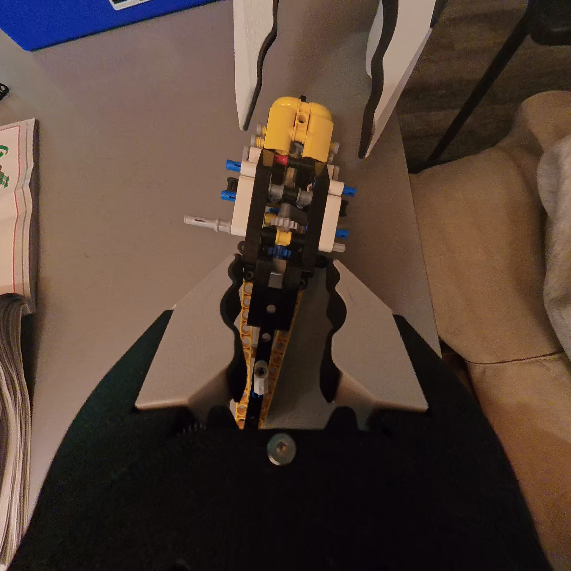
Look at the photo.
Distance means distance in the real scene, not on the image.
Going straight from the point at <398, 6> to the point at <260, 0> covers 6.7 cm.
Going straight from the point at <482, 220> to the point at <269, 84> covers 22.9 cm.
Going straight from the point at <95, 135> to the point at <469, 201> covers 35.6 cm.
The distance from the camera to the point at <482, 220> is 21.2 cm.
